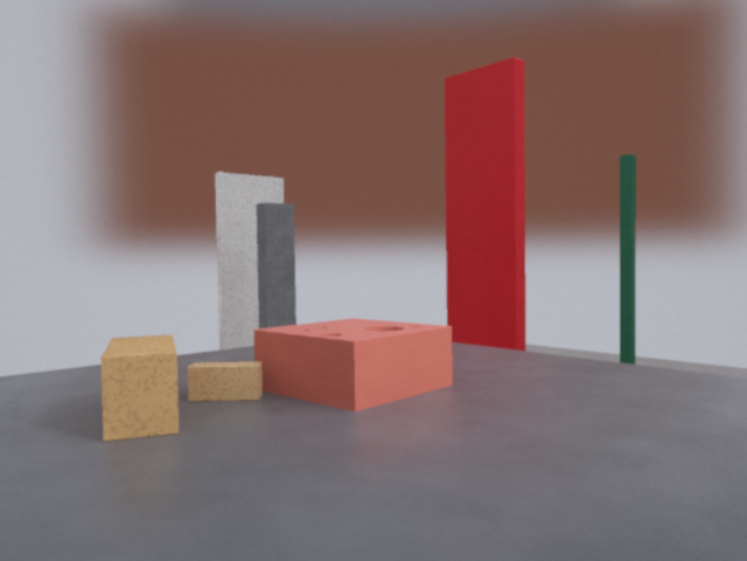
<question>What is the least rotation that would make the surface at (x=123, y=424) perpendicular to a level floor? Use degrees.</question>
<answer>0</answer>
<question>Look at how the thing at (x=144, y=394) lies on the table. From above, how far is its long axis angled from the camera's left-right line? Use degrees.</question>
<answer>70</answer>
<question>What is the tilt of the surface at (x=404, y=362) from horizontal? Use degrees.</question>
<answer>90</answer>
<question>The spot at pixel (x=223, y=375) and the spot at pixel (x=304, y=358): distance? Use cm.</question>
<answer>6.9</answer>
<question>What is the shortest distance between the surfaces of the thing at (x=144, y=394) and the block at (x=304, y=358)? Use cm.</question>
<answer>7.3</answer>
